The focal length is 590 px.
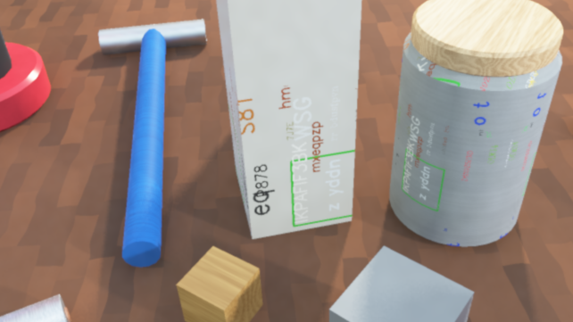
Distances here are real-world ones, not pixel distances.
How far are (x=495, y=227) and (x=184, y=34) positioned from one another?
14.89 inches

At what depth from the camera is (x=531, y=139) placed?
346 millimetres

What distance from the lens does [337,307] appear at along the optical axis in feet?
0.986

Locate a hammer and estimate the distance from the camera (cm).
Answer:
(148, 128), 47.3 cm

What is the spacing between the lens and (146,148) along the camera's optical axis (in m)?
0.453

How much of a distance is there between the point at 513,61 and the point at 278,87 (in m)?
0.127

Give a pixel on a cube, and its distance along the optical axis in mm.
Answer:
[220,295], 332 mm

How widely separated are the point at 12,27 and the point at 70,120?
23.5 cm

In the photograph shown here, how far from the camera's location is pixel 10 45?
0.573 m

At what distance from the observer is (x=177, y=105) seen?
543 millimetres

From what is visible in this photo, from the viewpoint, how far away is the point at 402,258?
32.4cm

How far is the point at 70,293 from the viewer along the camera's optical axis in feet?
1.247

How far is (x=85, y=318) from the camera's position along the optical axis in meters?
0.364

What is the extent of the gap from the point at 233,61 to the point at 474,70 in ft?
0.426

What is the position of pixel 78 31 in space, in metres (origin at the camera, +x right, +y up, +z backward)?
(-0.239, 0.149, -0.669)

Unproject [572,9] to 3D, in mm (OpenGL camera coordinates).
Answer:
(324, 172, -666)
